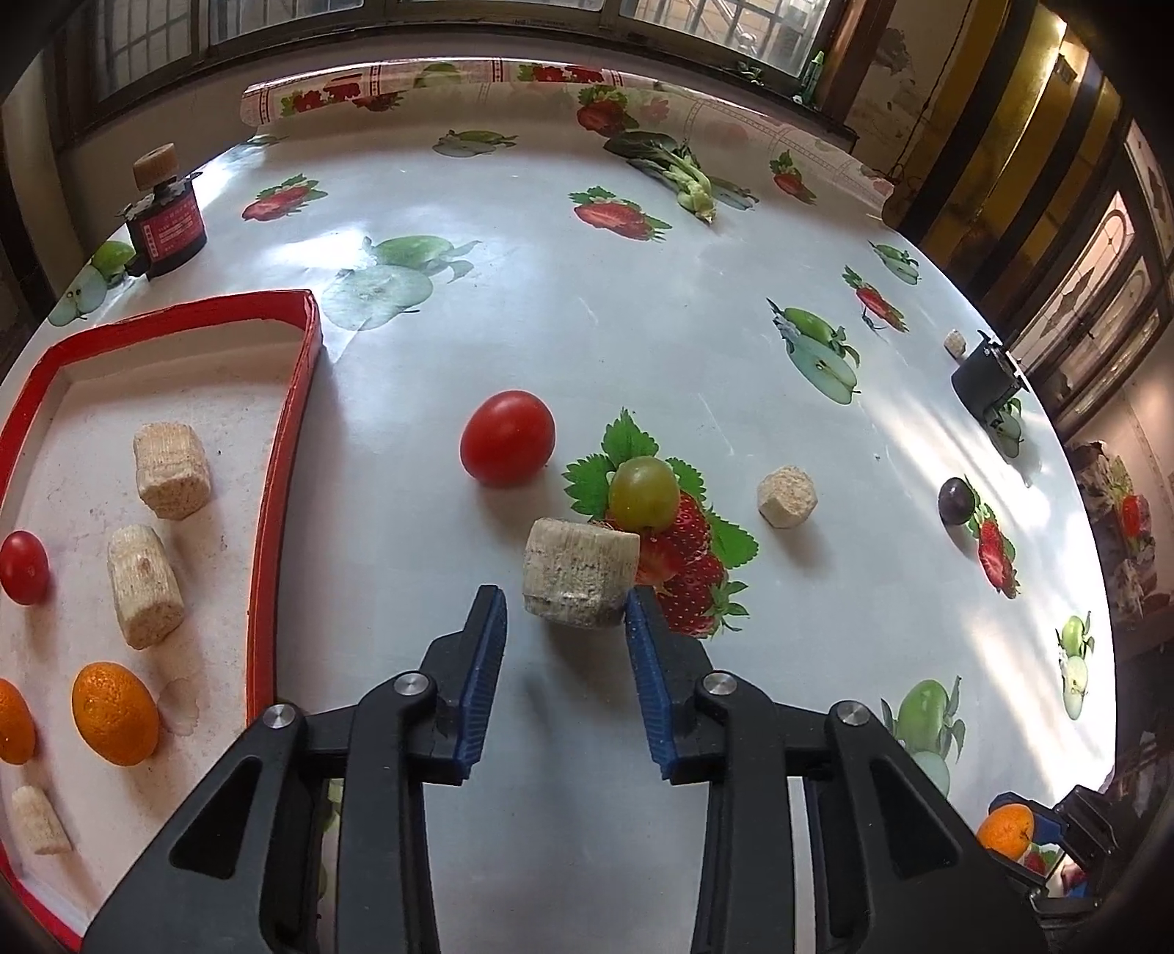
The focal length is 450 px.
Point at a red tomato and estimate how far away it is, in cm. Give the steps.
Location: (508, 439)
Edges: (473, 478), (542, 402)
Span in pixels = √((542 - 473)² + (478 - 402)²) = 103 px
Actual span ≈ 3.5 cm
Distance = focal length · actual span / span in pixels = 450 · 3.5 / 103 = 15.3 cm
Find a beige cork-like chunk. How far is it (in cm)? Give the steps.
Location: (580, 580)
Edges: (523, 565), (633, 584)
Span in pixels = √((633 - 523)² + (584 - 565)²) = 112 px
Actual span ≈ 3.1 cm
Distance = focal length · actual span / span in pixels = 450 · 3.1 / 112 = 12.5 cm
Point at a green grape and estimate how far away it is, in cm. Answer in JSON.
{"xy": [644, 492], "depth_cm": 15.0}
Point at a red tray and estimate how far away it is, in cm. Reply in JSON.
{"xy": [283, 470], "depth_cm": 13.2}
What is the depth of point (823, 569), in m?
0.172
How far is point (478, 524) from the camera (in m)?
0.156
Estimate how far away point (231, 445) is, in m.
0.149
